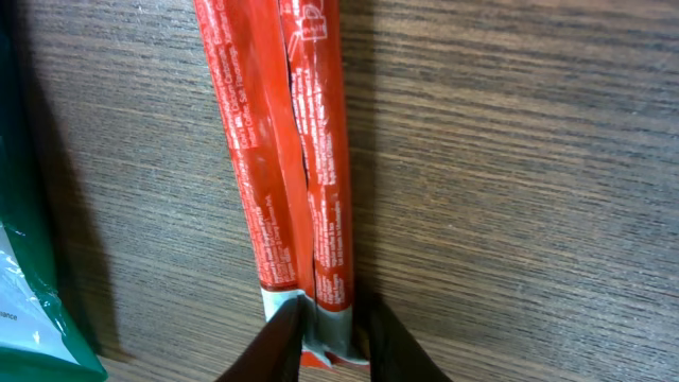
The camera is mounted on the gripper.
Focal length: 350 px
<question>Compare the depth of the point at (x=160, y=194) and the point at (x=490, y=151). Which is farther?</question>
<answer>The point at (x=160, y=194).</answer>
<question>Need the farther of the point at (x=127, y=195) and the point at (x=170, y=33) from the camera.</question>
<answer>The point at (x=127, y=195).</answer>
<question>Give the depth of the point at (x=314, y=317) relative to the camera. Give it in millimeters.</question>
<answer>~93 millimeters.</answer>
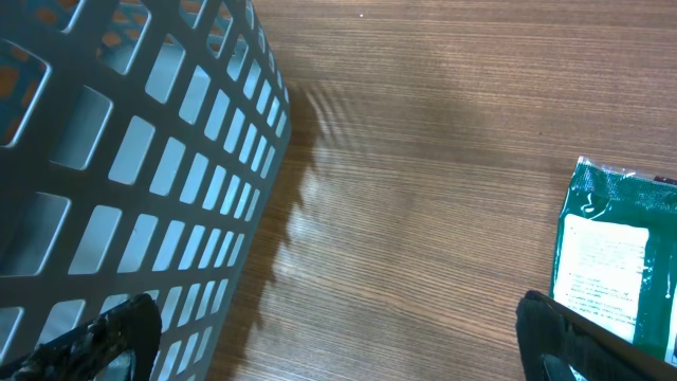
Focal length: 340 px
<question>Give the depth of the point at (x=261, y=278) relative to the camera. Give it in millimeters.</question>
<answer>~312 millimeters.</answer>
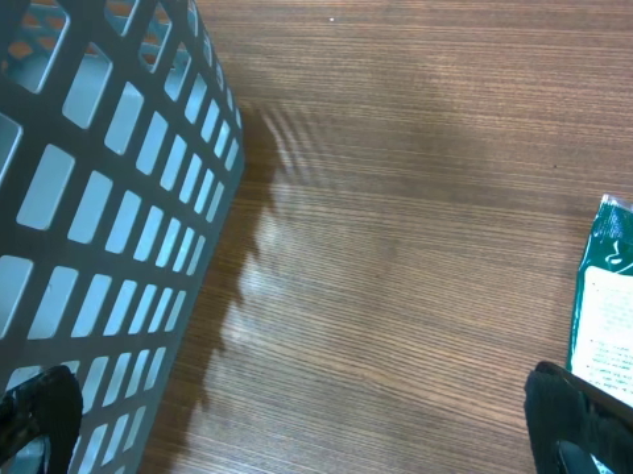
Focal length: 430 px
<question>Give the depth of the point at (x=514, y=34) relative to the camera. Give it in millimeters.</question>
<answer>~323 millimeters.</answer>
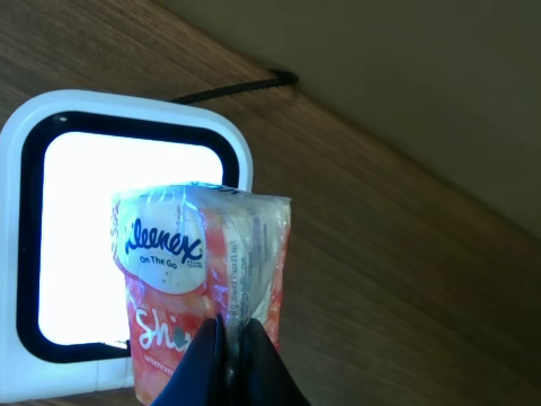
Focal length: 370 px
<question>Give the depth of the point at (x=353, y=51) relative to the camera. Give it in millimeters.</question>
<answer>~231 millimeters.</answer>
